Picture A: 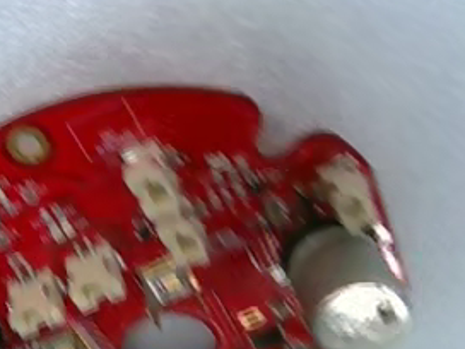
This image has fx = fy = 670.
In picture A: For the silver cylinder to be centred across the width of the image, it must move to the left.
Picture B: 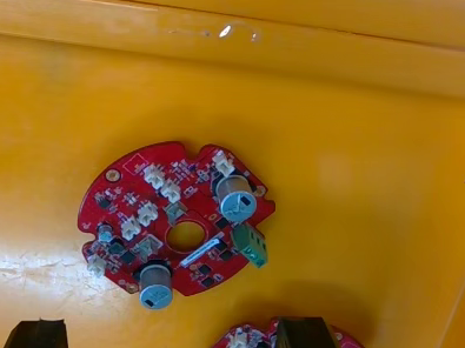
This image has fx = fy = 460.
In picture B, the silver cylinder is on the left.
